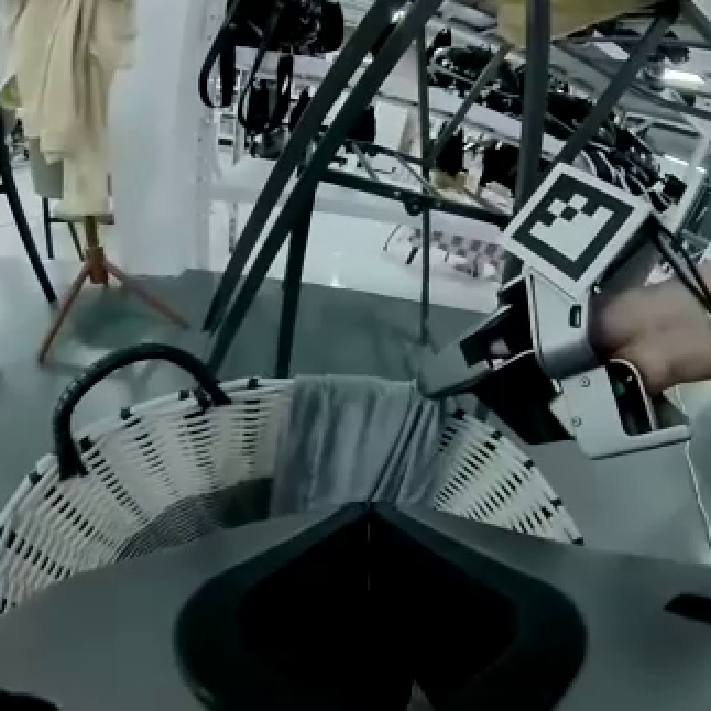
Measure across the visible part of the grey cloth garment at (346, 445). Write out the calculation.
Actual size ≈ 13.6 cm
Edges: (278, 445), (439, 445)
Apparent size = 439 − 278 = 161 px
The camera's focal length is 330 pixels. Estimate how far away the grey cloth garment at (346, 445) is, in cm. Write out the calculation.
Depth = focal length × actual size ÷ apparent size = 330 × 13.6 ÷ 161 = 27.9 cm
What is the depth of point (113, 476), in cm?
20.2
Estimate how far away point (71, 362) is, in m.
0.686
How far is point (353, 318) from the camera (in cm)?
111.2
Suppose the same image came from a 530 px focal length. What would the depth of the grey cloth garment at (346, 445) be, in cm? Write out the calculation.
Depth = focal length × actual size ÷ apparent size = 530 × 13.6 ÷ 161 = 44.8 cm
